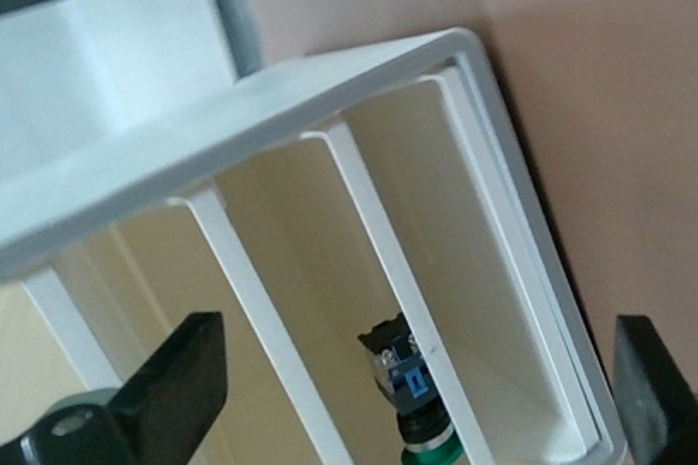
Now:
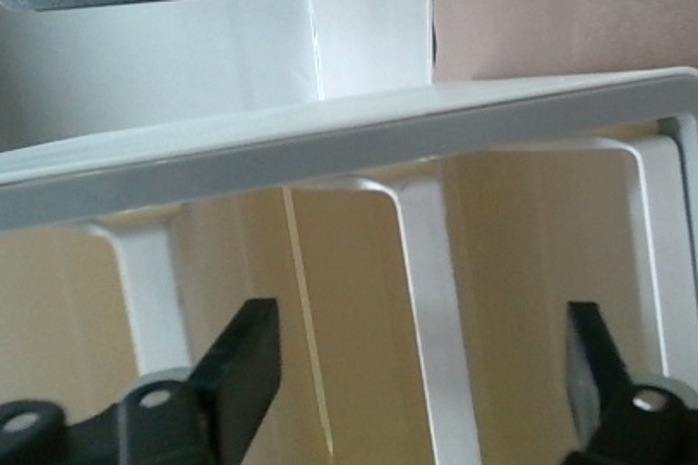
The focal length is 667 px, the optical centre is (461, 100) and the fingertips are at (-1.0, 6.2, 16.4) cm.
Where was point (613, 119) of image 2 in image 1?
[420, 66]
